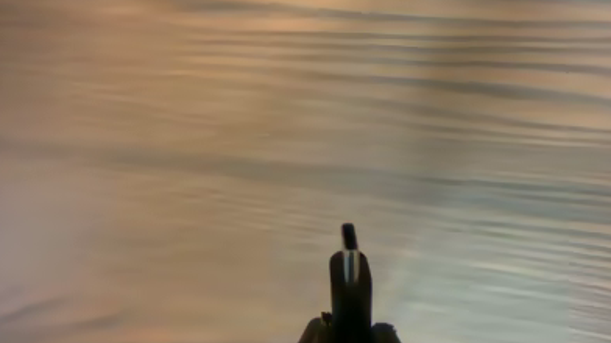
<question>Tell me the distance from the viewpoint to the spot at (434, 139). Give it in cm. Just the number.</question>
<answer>17.6</answer>
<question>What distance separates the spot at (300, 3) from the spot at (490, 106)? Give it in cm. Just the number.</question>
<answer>7.5</answer>
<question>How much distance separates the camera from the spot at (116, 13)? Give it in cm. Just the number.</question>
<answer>20.7</answer>
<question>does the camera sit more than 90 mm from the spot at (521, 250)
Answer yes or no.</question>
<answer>yes</answer>
